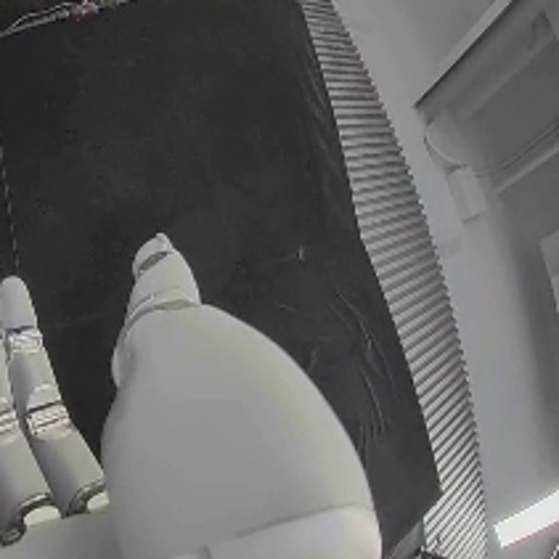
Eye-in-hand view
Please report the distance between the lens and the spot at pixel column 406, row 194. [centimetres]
177.0 centimetres
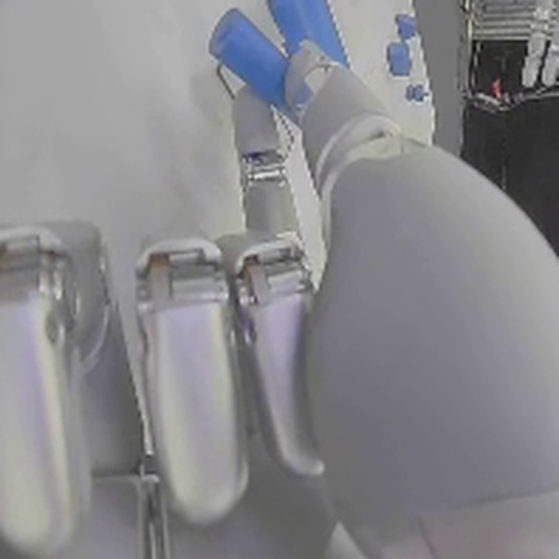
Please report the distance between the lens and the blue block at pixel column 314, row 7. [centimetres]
15.5 centimetres
